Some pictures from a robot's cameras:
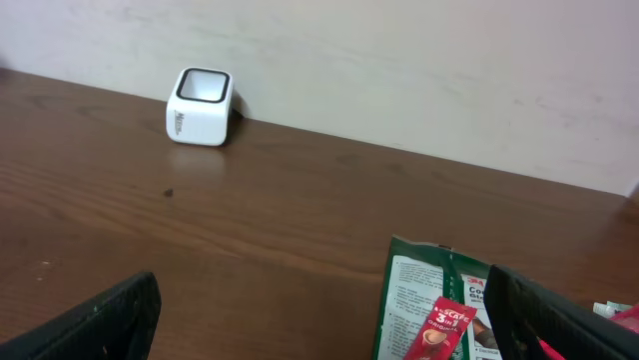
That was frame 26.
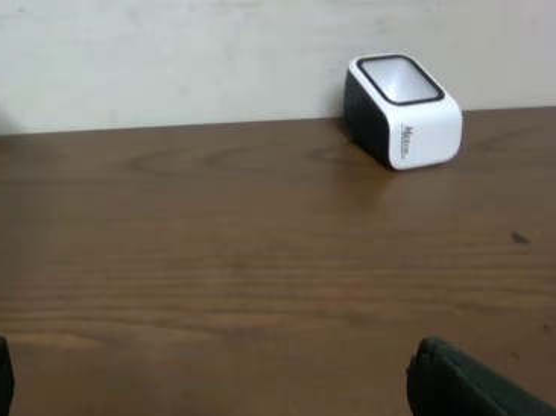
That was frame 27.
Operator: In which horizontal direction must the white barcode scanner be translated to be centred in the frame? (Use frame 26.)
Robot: right
